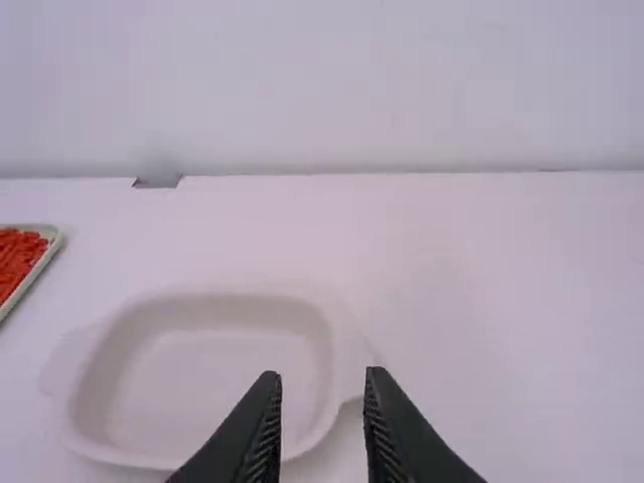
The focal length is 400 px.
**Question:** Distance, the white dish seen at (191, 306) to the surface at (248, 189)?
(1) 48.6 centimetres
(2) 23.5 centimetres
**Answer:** 2

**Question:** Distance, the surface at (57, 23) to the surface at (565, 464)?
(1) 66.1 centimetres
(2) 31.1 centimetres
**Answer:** 1

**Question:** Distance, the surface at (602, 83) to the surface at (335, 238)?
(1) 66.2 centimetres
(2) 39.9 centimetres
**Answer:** 2

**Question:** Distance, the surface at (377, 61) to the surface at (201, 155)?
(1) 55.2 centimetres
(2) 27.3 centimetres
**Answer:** 2

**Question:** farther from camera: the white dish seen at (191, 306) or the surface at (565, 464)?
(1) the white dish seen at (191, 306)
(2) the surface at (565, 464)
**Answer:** 1

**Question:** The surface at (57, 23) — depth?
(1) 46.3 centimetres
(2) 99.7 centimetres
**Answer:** 1

